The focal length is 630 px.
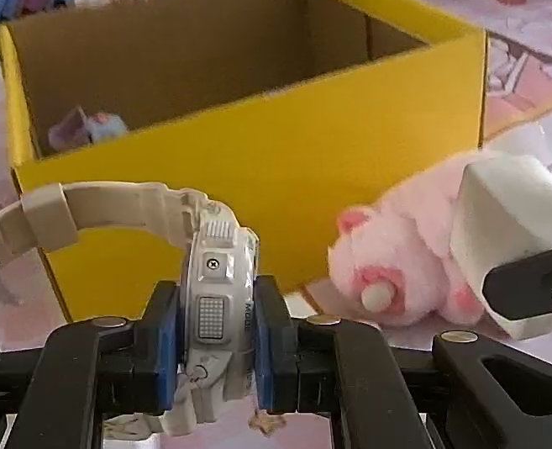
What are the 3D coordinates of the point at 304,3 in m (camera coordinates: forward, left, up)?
(0.469, -0.024, 0.171)

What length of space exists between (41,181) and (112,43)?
0.218m

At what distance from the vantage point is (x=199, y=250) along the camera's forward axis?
13.8cm

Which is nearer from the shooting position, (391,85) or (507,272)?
(507,272)

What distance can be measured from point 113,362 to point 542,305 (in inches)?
4.94

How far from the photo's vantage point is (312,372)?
0.099m

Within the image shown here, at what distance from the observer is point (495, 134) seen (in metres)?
0.437

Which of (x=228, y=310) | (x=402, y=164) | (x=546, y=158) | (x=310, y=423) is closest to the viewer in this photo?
(x=228, y=310)

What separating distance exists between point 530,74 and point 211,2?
0.282m

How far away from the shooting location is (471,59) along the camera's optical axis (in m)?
0.301

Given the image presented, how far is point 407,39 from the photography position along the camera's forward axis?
362mm

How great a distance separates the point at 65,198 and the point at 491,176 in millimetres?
135

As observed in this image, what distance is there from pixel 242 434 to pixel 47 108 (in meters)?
0.282

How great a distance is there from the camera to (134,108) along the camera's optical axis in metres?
0.460

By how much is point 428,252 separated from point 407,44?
0.149 metres

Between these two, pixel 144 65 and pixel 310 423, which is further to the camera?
pixel 144 65

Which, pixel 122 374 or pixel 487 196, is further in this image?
pixel 487 196

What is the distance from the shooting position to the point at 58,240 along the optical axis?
0.531 ft

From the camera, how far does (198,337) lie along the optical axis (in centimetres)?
13.0

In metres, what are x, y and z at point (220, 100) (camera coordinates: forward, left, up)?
(0.489, 0.044, 0.098)

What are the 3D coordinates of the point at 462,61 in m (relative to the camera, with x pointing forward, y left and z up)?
(0.298, -0.095, 0.079)

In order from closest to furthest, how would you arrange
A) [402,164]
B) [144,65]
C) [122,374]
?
1. [122,374]
2. [402,164]
3. [144,65]

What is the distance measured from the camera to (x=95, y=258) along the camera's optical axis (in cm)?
27.0
